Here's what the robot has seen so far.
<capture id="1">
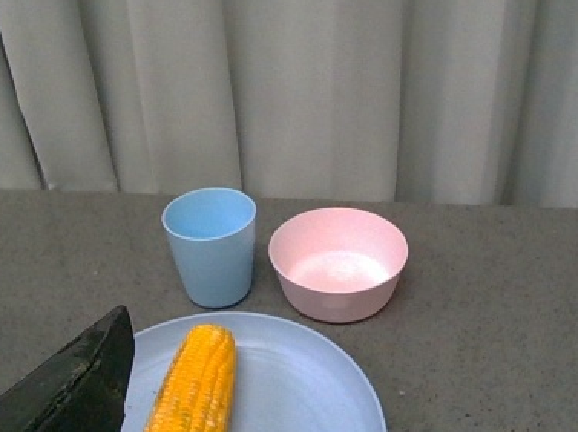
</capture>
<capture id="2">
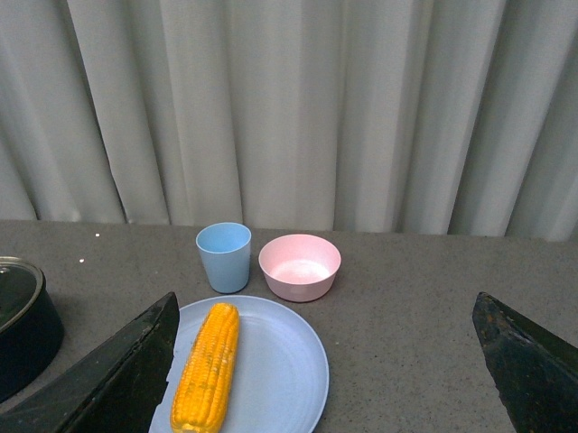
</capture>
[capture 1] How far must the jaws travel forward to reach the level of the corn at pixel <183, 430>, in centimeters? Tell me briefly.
Roughly 16.3 cm.
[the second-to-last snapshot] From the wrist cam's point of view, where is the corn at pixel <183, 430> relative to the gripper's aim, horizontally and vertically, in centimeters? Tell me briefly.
9.1 cm to the left and 23.8 cm down, roughly.
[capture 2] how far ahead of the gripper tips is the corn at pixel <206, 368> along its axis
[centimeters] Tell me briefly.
16.0 cm more.
